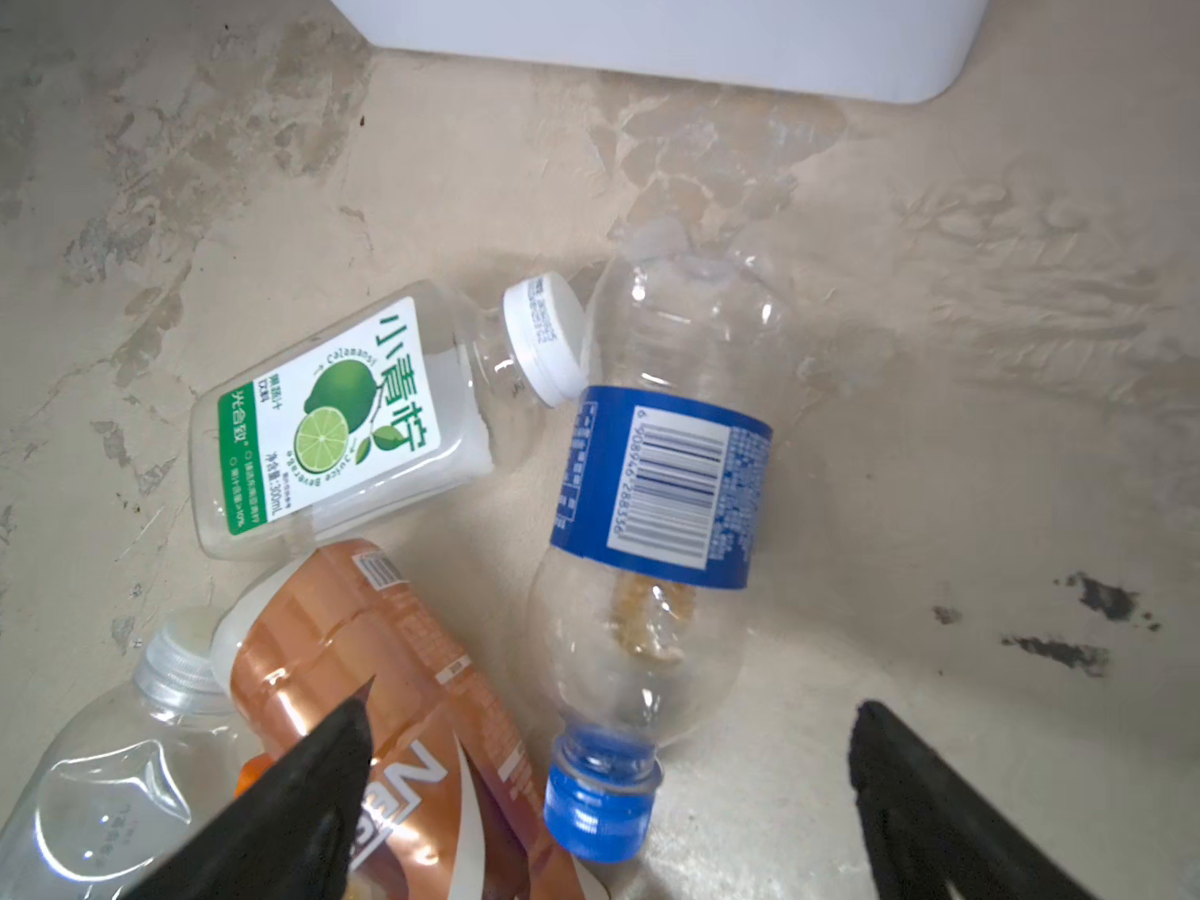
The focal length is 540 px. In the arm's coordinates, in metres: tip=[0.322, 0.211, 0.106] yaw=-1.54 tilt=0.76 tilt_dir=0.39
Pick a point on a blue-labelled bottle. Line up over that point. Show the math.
Blue-labelled bottle: pixel (634, 631)
Spot straight below the gripper: (661, 697)
Offset right in the picture ≈ -0.005 m
Offset up in the picture ≈ 0.015 m
Picture right, in the arm's axes = (cos(yaw), sin(yaw)) = (cos(-1.54), sin(-1.54)) = (0.031, -1.000)
Picture up, in the arm's axes = (-sin(yaw), cos(yaw)) = (1.000, 0.031)
Move = offset right × picture right + offset up × picture up = -0.005 × (0.031, -1.000) + 0.015 × (1.000, 0.031) = (0.015, 0.005) m
Target = tip + move = (0.322, 0.211) + (0.015, 0.005) = (0.337, 0.216) m
Distance to move = √(0.015² + 0.005²) = 0.016 m
Lined up before the move (within 0.02 m)? 0.016 < 0.02, so yes
